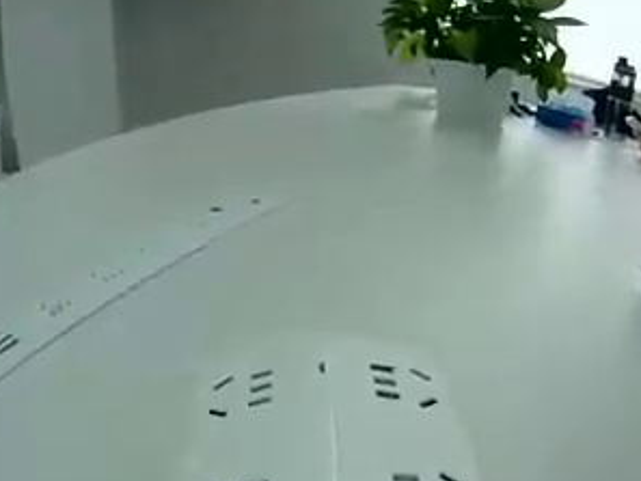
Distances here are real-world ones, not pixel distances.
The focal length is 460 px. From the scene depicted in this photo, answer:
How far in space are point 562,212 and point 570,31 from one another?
2014mm

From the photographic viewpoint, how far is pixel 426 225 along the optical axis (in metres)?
0.340

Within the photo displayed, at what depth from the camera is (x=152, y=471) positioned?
0.456 ft

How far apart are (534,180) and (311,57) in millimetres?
2248

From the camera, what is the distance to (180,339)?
0.693 feet

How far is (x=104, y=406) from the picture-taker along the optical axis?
0.554 ft

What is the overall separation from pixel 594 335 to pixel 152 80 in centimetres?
346.1

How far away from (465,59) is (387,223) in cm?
59.4

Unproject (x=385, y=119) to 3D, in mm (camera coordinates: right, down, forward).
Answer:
(114, -225, 813)

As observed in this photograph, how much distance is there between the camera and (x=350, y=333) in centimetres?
21.3

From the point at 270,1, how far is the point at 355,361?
2.788m

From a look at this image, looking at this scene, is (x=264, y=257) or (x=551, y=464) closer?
(x=551, y=464)

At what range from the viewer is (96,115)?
267.0 cm

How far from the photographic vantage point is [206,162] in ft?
1.743

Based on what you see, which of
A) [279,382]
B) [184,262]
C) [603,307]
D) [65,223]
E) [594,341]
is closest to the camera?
[279,382]

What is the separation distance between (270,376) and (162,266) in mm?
175

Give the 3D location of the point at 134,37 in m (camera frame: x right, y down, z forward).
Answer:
(-1.366, -1.620, 3.047)

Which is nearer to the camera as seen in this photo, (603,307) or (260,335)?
(260,335)

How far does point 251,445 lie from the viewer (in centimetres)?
11.1

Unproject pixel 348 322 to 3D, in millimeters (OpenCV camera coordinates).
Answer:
(14, 40, 222)

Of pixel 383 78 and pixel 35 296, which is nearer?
pixel 35 296

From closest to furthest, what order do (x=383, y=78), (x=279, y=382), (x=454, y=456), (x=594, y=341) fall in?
(x=454, y=456) < (x=279, y=382) < (x=594, y=341) < (x=383, y=78)

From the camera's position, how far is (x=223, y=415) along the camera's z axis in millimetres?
124
